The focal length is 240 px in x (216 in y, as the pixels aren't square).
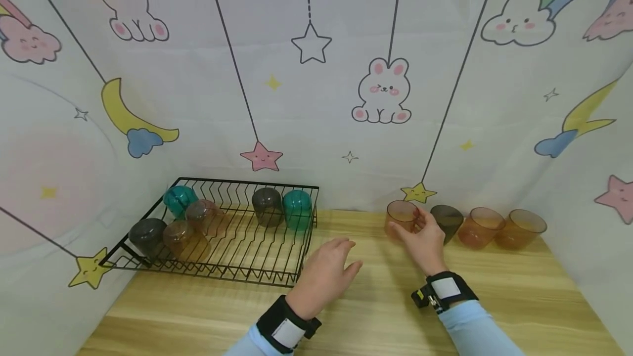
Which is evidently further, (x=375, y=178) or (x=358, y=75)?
(x=375, y=178)

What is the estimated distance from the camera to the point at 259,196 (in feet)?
2.07

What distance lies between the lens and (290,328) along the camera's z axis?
0.34 m

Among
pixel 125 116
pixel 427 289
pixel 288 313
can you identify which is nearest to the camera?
pixel 288 313

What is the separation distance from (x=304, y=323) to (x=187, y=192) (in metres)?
0.49

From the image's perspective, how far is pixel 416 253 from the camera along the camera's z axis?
47.7 cm

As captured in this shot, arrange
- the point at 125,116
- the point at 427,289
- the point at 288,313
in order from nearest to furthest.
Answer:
the point at 288,313 → the point at 427,289 → the point at 125,116

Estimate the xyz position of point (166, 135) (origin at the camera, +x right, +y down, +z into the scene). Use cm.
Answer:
(-37.7, -11.5, 59.1)

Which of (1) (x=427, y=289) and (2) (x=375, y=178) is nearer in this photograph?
(1) (x=427, y=289)

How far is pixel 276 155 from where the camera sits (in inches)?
23.59

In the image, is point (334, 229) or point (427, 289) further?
point (334, 229)

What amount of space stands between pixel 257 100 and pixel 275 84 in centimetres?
5.5

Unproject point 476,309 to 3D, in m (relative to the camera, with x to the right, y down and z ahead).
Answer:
(0.250, 0.234, 0.388)

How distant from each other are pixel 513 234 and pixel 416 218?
0.27m

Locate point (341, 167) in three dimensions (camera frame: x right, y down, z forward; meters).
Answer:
(0.054, -0.030, 0.618)

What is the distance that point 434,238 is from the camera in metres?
0.48

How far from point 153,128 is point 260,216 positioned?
1.155ft

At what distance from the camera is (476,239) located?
612 millimetres

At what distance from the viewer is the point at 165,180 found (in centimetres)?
65.3

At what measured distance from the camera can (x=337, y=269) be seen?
394mm

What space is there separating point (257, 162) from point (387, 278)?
0.44 meters

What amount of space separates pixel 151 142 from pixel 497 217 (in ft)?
2.96

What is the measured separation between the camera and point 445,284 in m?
0.42
